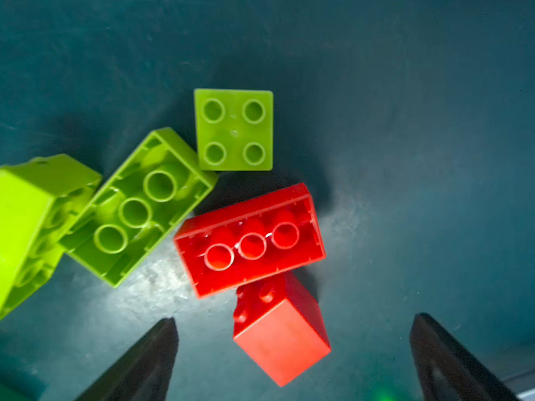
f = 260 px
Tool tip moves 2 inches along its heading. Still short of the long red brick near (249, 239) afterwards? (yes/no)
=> no
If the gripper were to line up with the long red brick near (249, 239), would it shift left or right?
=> left
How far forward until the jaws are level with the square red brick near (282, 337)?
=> 2.1 centimeters
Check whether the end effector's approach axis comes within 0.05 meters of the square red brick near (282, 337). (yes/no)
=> yes
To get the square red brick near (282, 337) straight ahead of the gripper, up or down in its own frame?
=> down
